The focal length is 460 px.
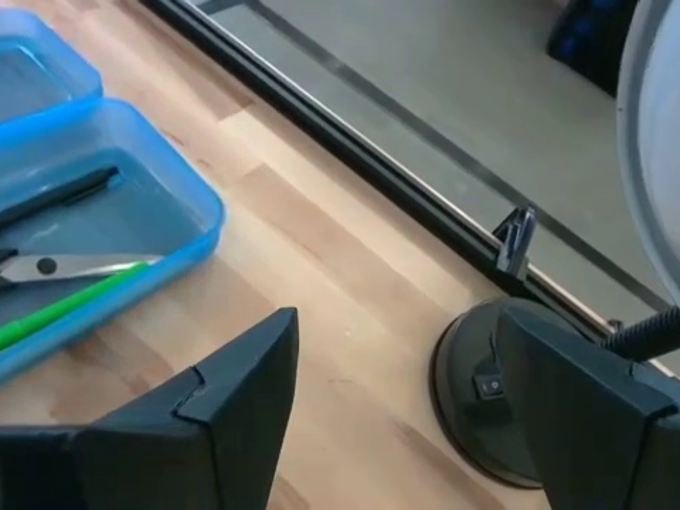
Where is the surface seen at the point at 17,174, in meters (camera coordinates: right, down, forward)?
(-0.218, -0.054, 0.322)

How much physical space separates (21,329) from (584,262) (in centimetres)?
186.8

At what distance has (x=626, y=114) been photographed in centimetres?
12.7

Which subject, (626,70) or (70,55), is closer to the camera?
(626,70)

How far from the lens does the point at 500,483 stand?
29.0 cm

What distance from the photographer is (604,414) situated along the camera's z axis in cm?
6.7

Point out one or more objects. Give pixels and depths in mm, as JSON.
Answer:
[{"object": "green pen", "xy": [12, 333], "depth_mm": 254}, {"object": "black pen", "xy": [36, 199], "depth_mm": 309}]

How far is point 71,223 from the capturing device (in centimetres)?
31.3

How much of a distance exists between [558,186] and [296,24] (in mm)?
1353

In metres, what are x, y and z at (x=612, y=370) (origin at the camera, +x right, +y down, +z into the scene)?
(0.044, 0.019, 0.071)

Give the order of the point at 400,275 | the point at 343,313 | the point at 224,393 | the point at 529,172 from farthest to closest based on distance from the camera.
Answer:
the point at 529,172 > the point at 400,275 > the point at 343,313 > the point at 224,393

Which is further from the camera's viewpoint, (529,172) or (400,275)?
(529,172)

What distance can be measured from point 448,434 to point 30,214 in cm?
30.6

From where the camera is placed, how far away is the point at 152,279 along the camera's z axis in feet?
0.934

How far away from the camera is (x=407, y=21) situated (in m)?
2.305

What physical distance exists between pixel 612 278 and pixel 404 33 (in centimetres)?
148.5

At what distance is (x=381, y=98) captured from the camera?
6.383ft

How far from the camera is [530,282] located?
1.176ft
